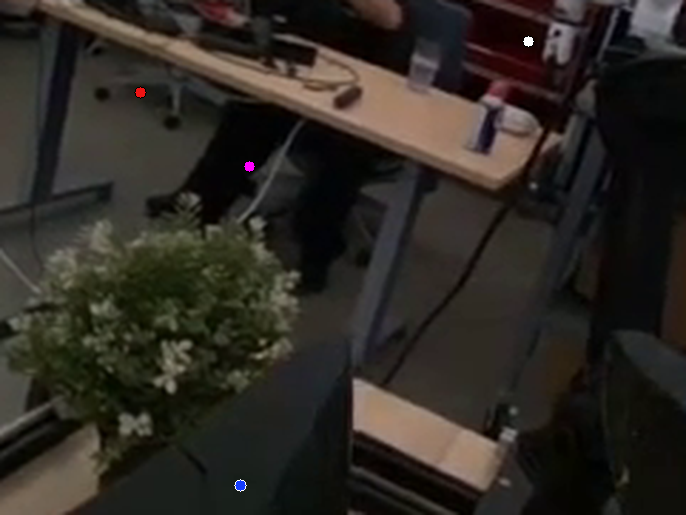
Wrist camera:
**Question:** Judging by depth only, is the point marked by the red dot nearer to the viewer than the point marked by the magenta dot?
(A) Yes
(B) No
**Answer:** (B) No

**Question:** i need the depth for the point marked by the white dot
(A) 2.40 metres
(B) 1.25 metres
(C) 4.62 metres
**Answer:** (C) 4.62 metres

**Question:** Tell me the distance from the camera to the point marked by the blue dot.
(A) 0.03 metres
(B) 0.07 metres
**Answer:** (B) 0.07 metres

